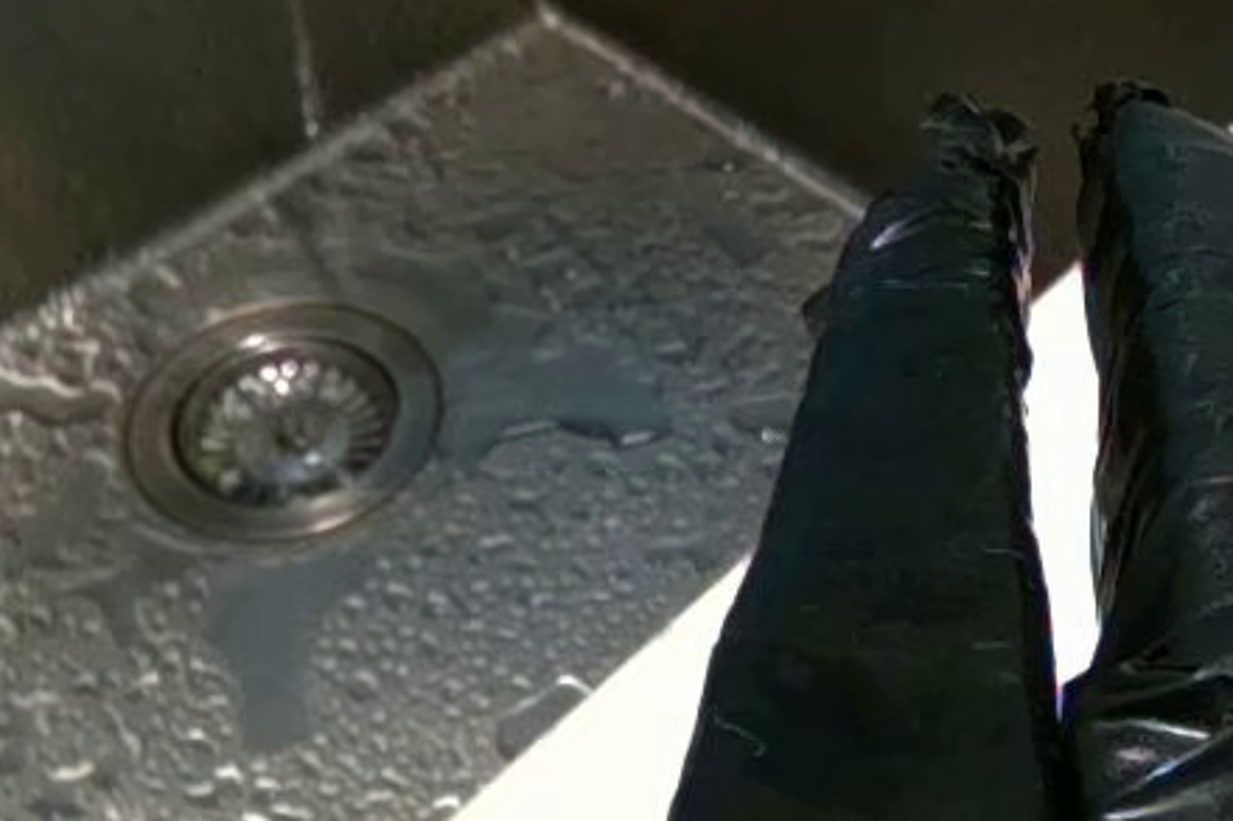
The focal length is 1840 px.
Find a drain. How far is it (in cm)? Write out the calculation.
Pixel: (287, 407)
Opposite edges: (130, 421), (435, 421)
Size in the image = 435 - 130 = 305 px
True size ≈ 11.1 cm
Distance = focal length · true size / size in the image = 1840 · 11.1 / 305 = 67.0 cm
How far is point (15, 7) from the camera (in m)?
0.629
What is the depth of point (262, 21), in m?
0.716
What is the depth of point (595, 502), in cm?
65.8
